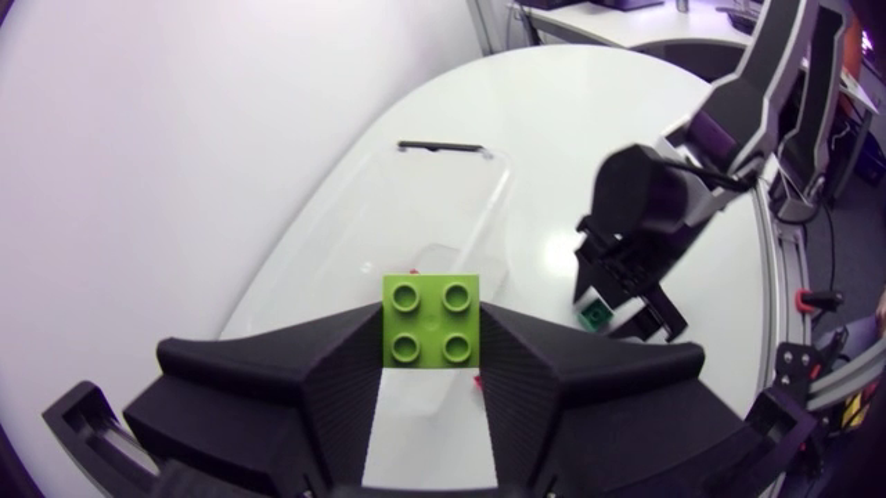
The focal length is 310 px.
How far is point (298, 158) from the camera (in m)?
0.651
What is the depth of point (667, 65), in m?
0.568
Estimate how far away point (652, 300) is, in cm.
24.3
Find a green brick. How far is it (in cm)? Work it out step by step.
Location: (429, 302)
Edge pixels: (431, 274), (431, 367)
Size in pixels = 367 − 274 = 93 px
Actual size ≈ 3.1 cm
Distance = focal length × actual size ÷ size in pixels = 310 × 3.1 ÷ 93 = 10.3 cm
